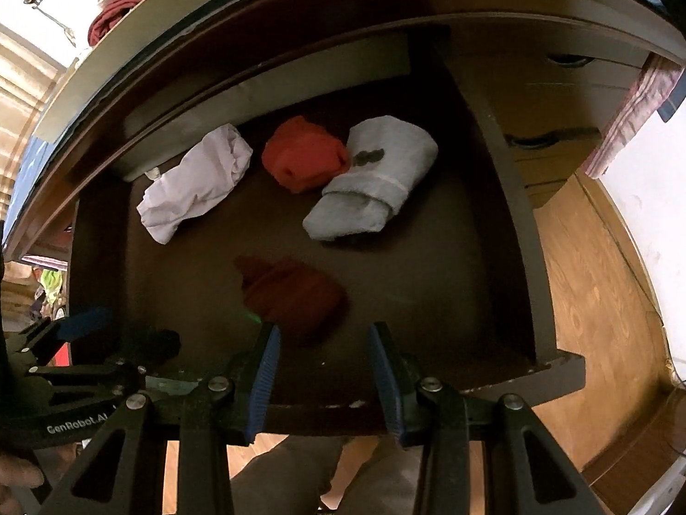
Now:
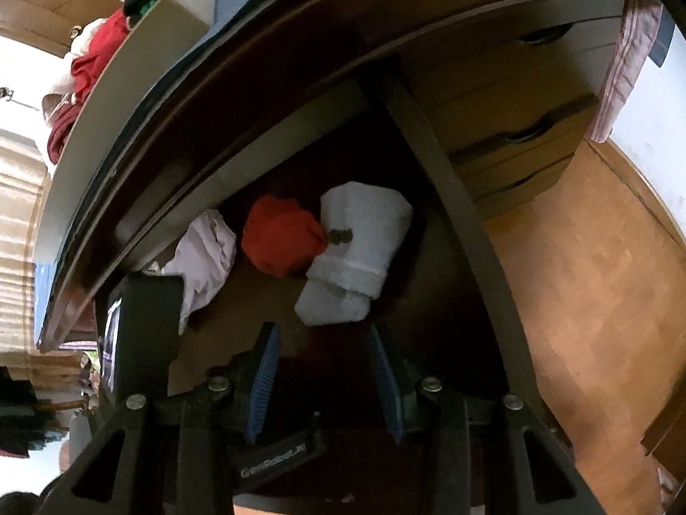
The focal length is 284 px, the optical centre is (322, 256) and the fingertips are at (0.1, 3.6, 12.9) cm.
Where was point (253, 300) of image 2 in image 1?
[256, 216]
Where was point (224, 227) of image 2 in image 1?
[242, 142]
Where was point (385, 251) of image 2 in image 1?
[411, 175]
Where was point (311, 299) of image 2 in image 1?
[324, 212]
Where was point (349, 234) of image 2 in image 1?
[381, 153]
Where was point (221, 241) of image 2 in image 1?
[236, 153]
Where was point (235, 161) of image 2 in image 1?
[274, 76]
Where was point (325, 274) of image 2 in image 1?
[349, 185]
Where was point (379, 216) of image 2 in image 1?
[410, 146]
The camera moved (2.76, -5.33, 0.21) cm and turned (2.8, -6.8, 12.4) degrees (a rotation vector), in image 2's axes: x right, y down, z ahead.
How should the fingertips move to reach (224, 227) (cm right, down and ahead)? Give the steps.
Match in image 1: (242, 142)
Lens distortion: too large to triangulate
Depth by eye ≈ 25.7 cm
Right of the camera ≈ -9.2 cm
Down from the camera ≈ -2.7 cm
Offset = (right, down, depth) − fingertips = (-9.2, -2.7, 25.7) − (0.1, 3.6, 12.9) = (-9.3, -6.3, 12.8) cm
Between the fingers? no
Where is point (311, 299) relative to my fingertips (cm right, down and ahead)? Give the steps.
Match in image 1: (324, 212)
Lens distortion: small
With the camera's turn undone = (324, 212) rotated by (-2.8, 6.8, -12.4) degrees = (349, 223)
Parallax in y = 223 − 299 = -76 px
Pixels from centre = 223 − 256 = -33 px
Depth = (focal length × move down − pixels from centre × move ahead) ÷ parallax = (284 × (-5.33) − (-33) × 0.21) ÷ (-76) = (-1513.72 − (-6.93)) ÷ (-76) = -1506.79 ÷ (-76) = 19.8 cm
Right of the camera = (x − centre x) × depth ÷ focal length = (311 − 322) × 19.8 ÷ 284 = -0.8 cm
Down from the camera = (y − centre y) × depth ÷ focal length = (299 − 256) × 19.8 ÷ 284 = 3.0 cm
Offset = (right, down, depth) − fingertips = (-0.8, 3.0, 19.8) − (0.1, 3.6, 12.9) = (-0.9, -0.6, 6.9) cm
Between the fingers? no
